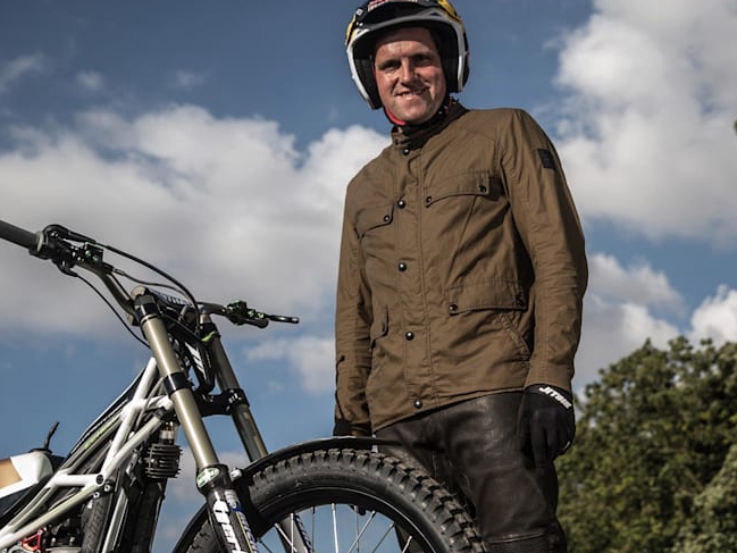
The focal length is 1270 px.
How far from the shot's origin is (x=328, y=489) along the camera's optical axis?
12.3 feet

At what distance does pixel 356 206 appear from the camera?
16.0ft

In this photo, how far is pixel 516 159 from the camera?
444 cm

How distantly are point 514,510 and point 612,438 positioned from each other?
3301 centimetres

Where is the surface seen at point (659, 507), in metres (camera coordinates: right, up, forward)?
(8.16, -6.45, 35.03)

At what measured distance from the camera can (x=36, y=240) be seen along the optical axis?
4.32 m

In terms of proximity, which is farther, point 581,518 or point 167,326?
point 581,518

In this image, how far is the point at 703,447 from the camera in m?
35.4

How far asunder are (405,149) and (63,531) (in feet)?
5.96

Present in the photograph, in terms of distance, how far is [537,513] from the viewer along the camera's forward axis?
3.98 m

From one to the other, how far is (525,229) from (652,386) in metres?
32.6

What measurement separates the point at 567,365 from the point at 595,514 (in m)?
32.8

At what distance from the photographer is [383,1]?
458 centimetres

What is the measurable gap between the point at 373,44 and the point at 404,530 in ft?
6.31

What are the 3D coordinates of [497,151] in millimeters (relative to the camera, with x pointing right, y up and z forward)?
(454, 433, 4494)

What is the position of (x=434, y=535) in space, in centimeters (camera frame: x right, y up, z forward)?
(18, -72, 348)

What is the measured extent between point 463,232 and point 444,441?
2.36 feet

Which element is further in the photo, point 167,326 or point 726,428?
point 726,428

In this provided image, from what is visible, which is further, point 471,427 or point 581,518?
point 581,518

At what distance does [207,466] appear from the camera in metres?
3.78

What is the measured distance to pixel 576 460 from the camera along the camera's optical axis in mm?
37599
